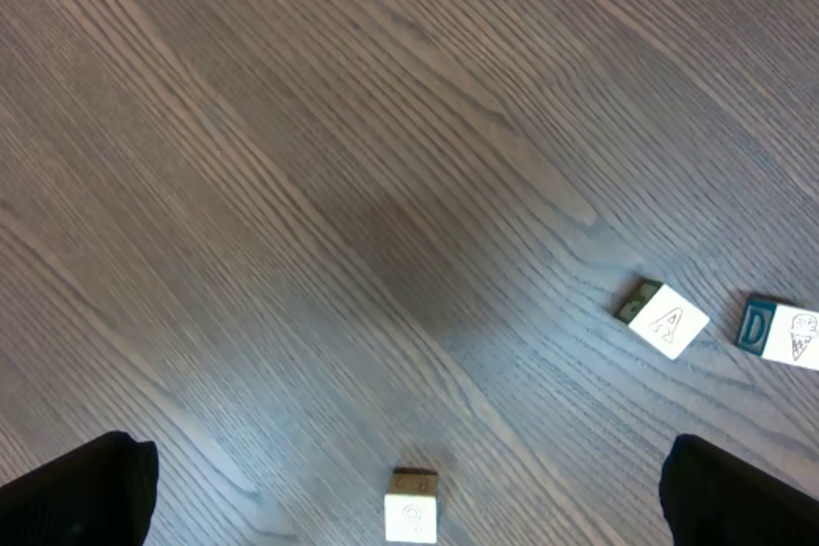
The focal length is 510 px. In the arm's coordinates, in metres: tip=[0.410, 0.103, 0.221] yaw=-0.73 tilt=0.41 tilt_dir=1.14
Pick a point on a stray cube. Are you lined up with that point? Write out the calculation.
Stray cube: pixel (410, 499)
Spot straight below the gripper: (434, 315)
Error right in the image ~ -0.011 m
Error up in the image ~ -0.108 m
Image right, in the arm's axes = (cos(yaw), sin(yaw)) = (cos(-0.73), sin(-0.73)) = (0.745, -0.667)
Image up, in the arm's axes = (-sin(yaw), cos(yaw)) = (0.667, 0.745)
Move = error right * image right + error up * image up = -0.011 * (0.745, -0.667) + (-0.108) * (0.667, 0.745) = (-0.080, -0.073) m
Goal = tip + move = (0.410, 0.103) + (-0.080, -0.073) = (0.330, 0.030) m
Distance to move = sqrt((-0.080)**2 + (-0.073)**2) = 0.108 m
Lined up (within 0.02 m)? 0.108 >= 0.02, so no
